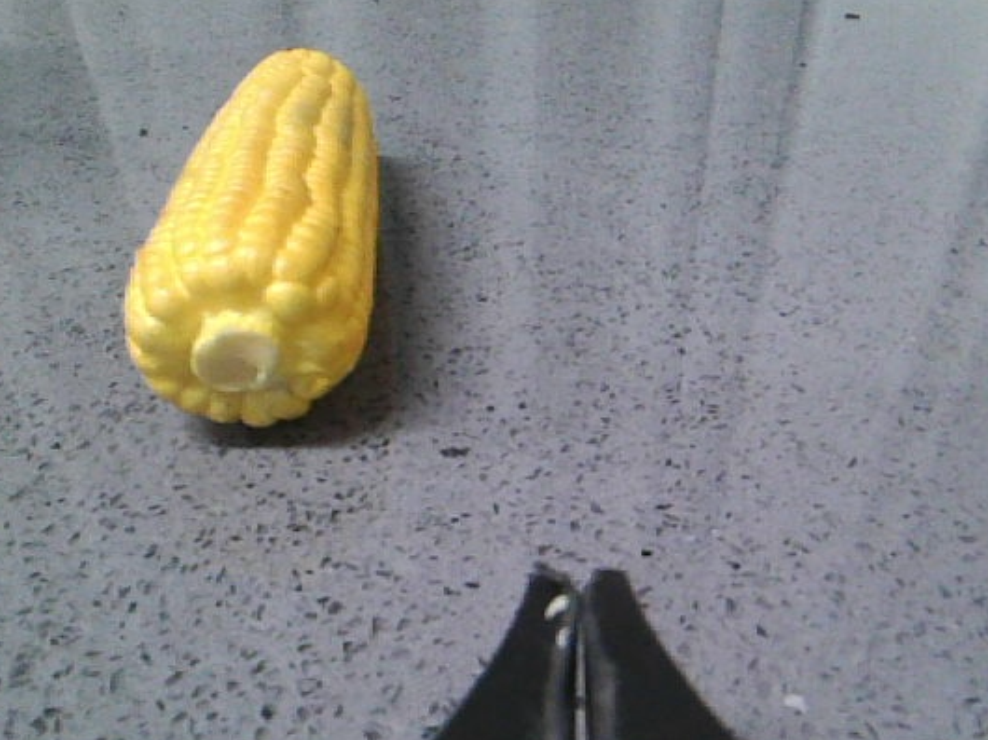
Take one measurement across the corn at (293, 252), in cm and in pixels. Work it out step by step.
Physical size ≈ 5.2 cm
Endpoints: (174, 188), (371, 294)
Size in the image = √((371 - 174)² + (294 - 188)²) = 224 px
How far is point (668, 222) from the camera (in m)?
0.30
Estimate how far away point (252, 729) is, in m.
0.15
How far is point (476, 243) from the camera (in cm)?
28.6
